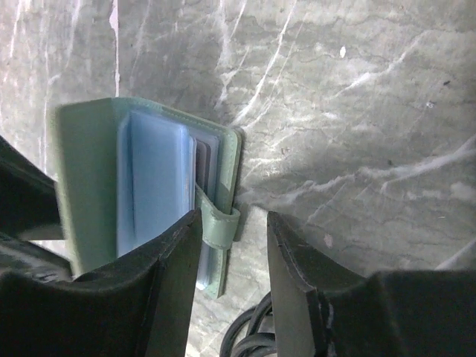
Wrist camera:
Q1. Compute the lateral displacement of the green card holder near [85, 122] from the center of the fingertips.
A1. 70 millimetres left

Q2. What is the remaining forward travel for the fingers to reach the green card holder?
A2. 35 millimetres

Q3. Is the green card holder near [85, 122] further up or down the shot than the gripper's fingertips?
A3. up

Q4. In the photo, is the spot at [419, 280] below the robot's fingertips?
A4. yes

